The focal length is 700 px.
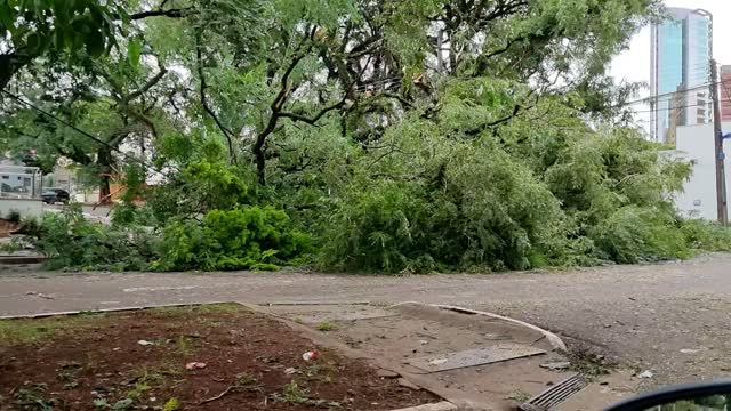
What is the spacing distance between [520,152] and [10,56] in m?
14.0

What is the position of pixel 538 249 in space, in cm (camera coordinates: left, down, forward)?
(-397, 101, 1612)

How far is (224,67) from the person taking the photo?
45.2 feet

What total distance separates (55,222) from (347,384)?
39.9ft

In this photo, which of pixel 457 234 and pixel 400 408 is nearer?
pixel 400 408

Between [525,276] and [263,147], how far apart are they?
7.00 m

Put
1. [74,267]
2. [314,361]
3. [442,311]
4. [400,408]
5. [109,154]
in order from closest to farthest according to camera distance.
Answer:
1. [400,408]
2. [314,361]
3. [442,311]
4. [74,267]
5. [109,154]

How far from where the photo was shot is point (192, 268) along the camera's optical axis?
575 inches

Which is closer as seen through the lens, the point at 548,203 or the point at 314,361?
the point at 314,361

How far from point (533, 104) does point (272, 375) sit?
39.9 feet

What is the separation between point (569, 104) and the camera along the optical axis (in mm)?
20047

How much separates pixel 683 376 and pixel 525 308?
3.46m

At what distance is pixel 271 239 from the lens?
15422 millimetres

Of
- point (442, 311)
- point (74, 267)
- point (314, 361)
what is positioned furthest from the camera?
point (74, 267)

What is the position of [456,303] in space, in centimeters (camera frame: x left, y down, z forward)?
(-132, 142, 1020)

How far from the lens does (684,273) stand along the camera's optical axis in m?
15.1

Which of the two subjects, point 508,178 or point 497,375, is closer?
point 497,375

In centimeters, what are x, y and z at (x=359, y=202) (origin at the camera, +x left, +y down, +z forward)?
(13, -6, 1480)

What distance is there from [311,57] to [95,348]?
1098cm

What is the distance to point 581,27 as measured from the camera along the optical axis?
20266mm

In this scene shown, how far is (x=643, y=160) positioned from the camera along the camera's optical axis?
20016mm

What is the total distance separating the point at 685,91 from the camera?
95.5 feet

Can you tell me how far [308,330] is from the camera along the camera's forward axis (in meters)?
7.40
